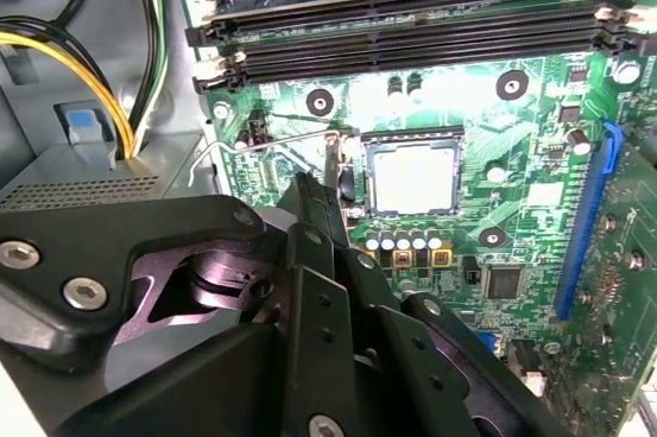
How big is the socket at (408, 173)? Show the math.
Actual span ≈ 4.0 cm
Edge pixels: (368, 175), (461, 171)
Span in pixels = √((461 − 368)² + (175 − 171)²) = 93 px
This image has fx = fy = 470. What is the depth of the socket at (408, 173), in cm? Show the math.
Distance = focal length × actual span ÷ span in pixels = 470 × 4.0 ÷ 93 = 20.2 cm
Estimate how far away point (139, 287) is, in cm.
9.8
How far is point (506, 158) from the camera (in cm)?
20.0
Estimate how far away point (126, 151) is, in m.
0.212
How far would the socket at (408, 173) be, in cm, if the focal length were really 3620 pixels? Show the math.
Distance = focal length × actual span ÷ span in pixels = 3620 × 4.0 ÷ 93 = 155.7 cm
